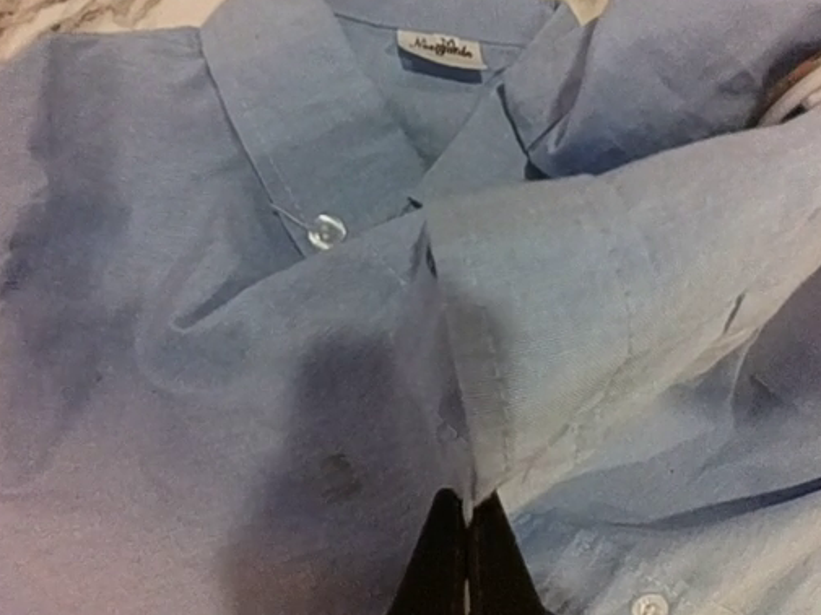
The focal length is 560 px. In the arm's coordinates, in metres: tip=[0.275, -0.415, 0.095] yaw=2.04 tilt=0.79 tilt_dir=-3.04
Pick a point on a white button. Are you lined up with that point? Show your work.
White button: pixel (652, 606)
Where the gripper would land, going straight down: (407, 480)
Gap right in the picture: about 0.068 m
Gap up in the picture: about -0.043 m
Picture right, in the arm's axes = (cos(yaw), sin(yaw)) = (cos(2.04), sin(2.04)) = (-0.452, 0.892)
Picture up, in the arm's axes = (-sin(yaw), cos(yaw)) = (-0.892, -0.452)
Move = gap right * picture right + gap up * picture up = 0.068 * (-0.452, 0.892) + (-0.043) * (-0.892, -0.452) = (0.008, 0.080) m
New position = tip + move = (0.275, -0.415) + (0.008, 0.080) = (0.283, -0.335) m
Distance to move = sqrt(0.008^2 + 0.080^2) = 0.080 m
Lined up (within 0.02 m)? 0.080 >= 0.02, so no
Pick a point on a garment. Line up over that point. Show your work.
Garment: pixel (215, 415)
Where the gripper would land, going straight down: (407, 480)
Gap right in the picture: about -0.050 m
Gap up in the picture: about 0.014 m
Picture right, in the arm's axes = (cos(yaw), sin(yaw)) = (cos(2.04), sin(2.04)) = (-0.452, 0.892)
Picture up, in the arm's axes = (-sin(yaw), cos(yaw)) = (-0.892, -0.452)
Move = gap right * picture right + gap up * picture up = -0.050 * (-0.452, 0.892) + 0.014 * (-0.892, -0.452) = (0.010, -0.051) m
New position = tip + move = (0.275, -0.415) + (0.010, -0.051) = (0.285, -0.466) m
Distance to move = sqrt(0.010^2 + (-0.051)^2) = 0.052 m
Lined up before the move (within 0.02 m)? 0.052 >= 0.02, so no
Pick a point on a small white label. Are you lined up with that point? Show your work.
Small white label: pixel (446, 49)
Where the gripper would land, going straight down: (407, 480)
Gap right in the picture: about 0.017 m
Gap up in the picture: about 0.146 m
Picture right, in the arm's axes = (cos(yaw), sin(yaw)) = (cos(2.04), sin(2.04)) = (-0.452, 0.892)
Picture up, in the arm's axes = (-sin(yaw), cos(yaw)) = (-0.892, -0.452)
Move = gap right * picture right + gap up * picture up = 0.017 * (-0.452, 0.892) + 0.146 * (-0.892, -0.452) = (-0.138, -0.051) m
New position = tip + move = (0.275, -0.415) + (-0.138, -0.051) = (0.137, -0.466) m
Distance to move = sqrt((-0.138)^2 + (-0.051)^2) = 0.147 m
Lined up (within 0.02 m)? 0.147 >= 0.02, so no
